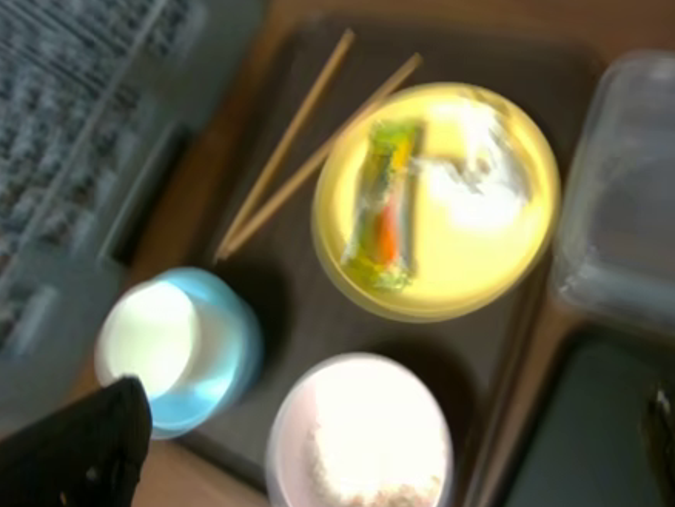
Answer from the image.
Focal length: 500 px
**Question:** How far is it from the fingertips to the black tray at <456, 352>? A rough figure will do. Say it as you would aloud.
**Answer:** two hundred eighty-two millimetres

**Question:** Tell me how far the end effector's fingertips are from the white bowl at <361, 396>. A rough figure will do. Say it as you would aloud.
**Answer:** two hundred eighty-four millimetres

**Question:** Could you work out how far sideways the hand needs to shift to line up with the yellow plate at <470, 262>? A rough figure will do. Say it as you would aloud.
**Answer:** right sixty-three millimetres

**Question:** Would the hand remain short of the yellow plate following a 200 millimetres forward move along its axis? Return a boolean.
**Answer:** true

